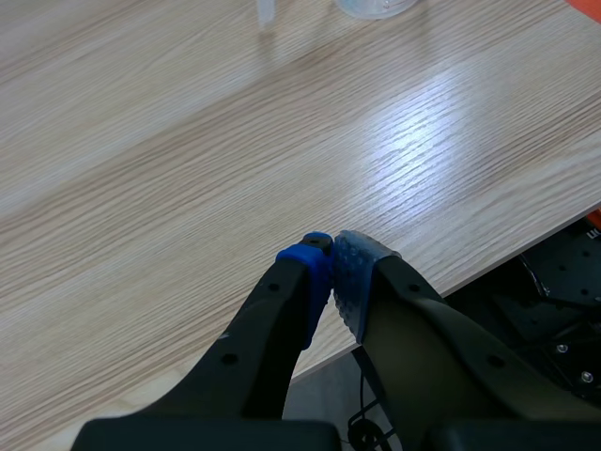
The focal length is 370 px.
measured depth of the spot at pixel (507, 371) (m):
0.061
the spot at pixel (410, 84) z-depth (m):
0.244
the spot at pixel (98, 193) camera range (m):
0.261
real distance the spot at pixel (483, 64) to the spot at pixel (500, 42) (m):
0.022
